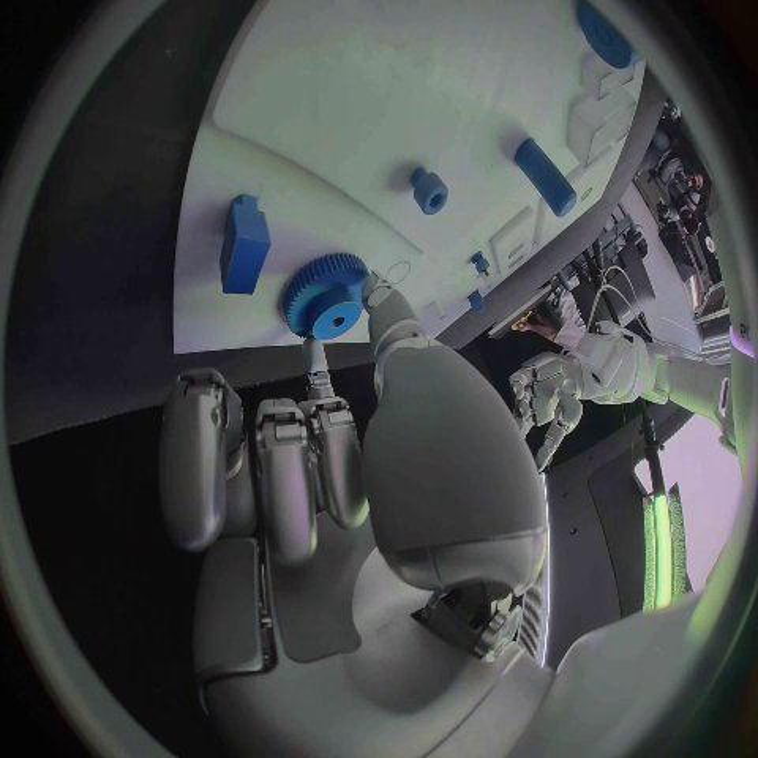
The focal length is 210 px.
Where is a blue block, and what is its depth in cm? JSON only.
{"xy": [243, 240], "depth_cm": 5.3}
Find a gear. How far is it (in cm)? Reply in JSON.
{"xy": [327, 294], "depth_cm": 11.6}
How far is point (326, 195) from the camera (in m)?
0.079
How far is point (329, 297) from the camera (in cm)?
11.6
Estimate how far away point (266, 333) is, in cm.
14.4
